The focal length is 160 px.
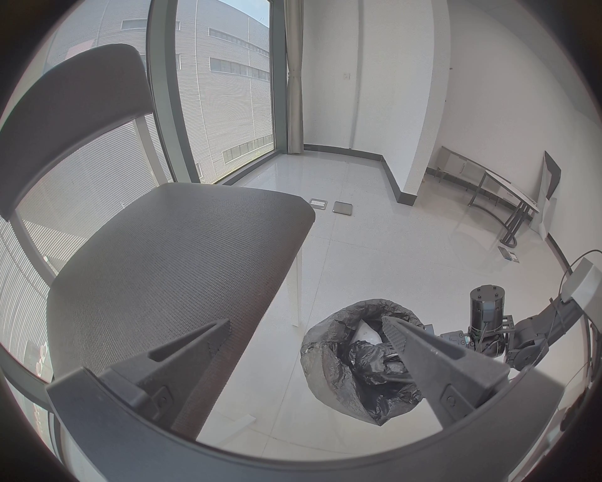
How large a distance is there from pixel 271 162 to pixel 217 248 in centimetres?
183.5

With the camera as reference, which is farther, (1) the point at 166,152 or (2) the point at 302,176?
(2) the point at 302,176

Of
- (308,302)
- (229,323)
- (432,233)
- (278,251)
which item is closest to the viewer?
(229,323)

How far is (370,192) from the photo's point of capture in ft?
3.98

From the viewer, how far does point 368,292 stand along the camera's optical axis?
58.9 centimetres

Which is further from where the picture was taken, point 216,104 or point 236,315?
point 216,104

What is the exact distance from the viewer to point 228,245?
14.4 cm

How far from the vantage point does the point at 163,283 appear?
0.11 meters

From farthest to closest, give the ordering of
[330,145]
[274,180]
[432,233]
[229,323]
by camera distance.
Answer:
[330,145], [274,180], [432,233], [229,323]

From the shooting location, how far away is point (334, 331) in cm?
27.3

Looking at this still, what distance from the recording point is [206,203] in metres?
0.20

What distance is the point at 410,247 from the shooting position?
0.77 metres

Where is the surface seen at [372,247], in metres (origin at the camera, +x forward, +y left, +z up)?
(0.771, -0.361, -0.026)

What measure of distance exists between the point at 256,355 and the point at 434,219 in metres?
1.37

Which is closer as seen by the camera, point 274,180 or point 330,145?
point 274,180

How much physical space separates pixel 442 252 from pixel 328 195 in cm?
83.2

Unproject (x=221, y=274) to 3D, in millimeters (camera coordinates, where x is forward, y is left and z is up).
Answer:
(121, 64, -26)

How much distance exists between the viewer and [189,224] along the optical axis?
0.17m

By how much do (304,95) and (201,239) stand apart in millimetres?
2422

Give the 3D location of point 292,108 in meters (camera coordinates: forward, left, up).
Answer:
(1.578, 0.104, 1.578)

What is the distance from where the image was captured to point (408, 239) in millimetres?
818

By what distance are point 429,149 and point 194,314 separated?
4.407 feet

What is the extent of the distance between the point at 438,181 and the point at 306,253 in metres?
2.15
